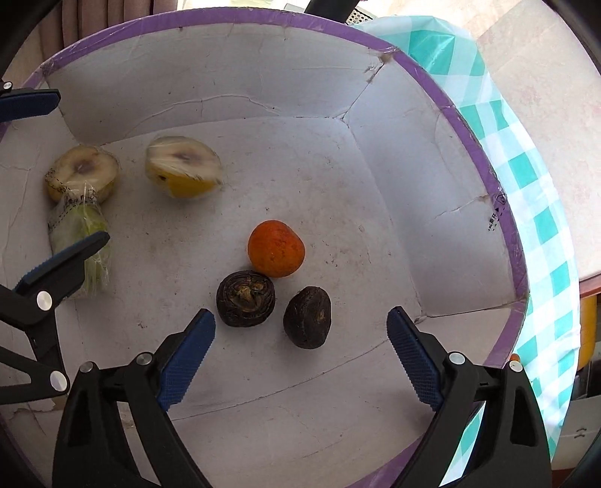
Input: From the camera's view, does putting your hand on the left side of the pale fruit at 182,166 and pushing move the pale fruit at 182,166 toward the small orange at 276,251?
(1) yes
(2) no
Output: 1
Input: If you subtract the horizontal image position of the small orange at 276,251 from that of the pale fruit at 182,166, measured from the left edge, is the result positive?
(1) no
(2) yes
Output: 1
